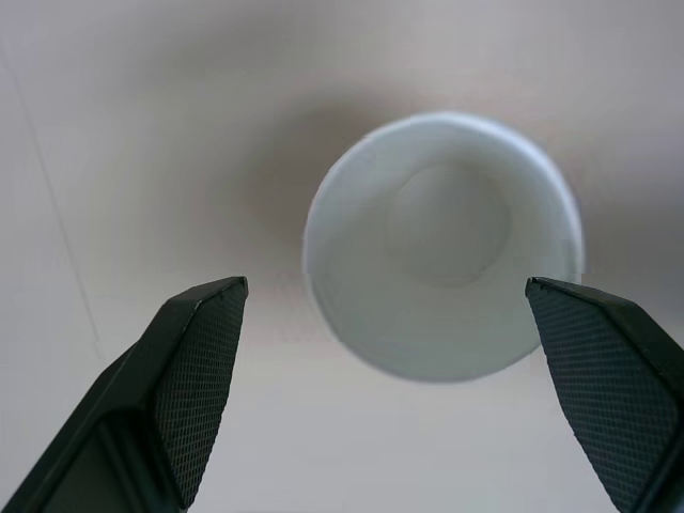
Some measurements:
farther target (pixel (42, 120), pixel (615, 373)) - pixel (42, 120)
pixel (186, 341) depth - 2.7in
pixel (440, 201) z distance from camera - 7.5in
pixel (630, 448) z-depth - 2.7in
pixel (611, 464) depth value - 2.8in
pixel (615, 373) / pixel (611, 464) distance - 0.7in
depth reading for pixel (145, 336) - 2.7in
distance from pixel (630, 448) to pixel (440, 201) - 5.3in
